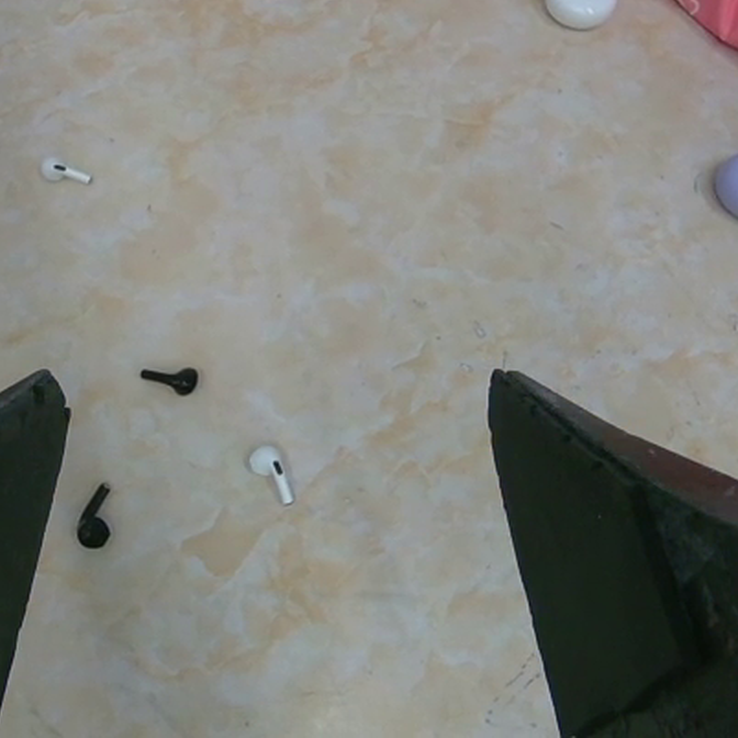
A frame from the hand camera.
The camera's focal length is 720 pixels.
If you guide a person facing the camera toward the black earbud located at <90, 527> by clock directions, with 12 straight ahead, is it closer to 9 o'clock or 3 o'clock? 3 o'clock
In the camera's view, which way would the black earbud located at <90, 527> need to slide to line up with the white earbud located at <267, 463>: left or right? right
